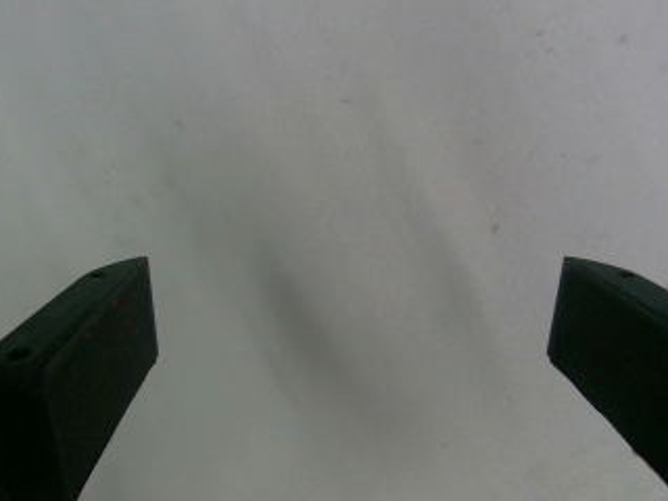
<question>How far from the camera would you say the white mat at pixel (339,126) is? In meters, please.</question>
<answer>The depth is 0.137 m.</answer>
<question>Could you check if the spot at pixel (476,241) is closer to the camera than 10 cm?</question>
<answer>No</answer>
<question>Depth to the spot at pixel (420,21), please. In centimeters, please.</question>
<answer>Around 13.5 cm.</answer>
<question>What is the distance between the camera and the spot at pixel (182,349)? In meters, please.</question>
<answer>Looks like 0.144 m.</answer>
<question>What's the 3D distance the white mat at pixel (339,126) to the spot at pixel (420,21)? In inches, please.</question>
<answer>Somewhere around 1.5 in.</answer>
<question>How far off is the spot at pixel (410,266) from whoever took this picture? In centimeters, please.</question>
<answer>Estimated at 14.2 cm.</answer>
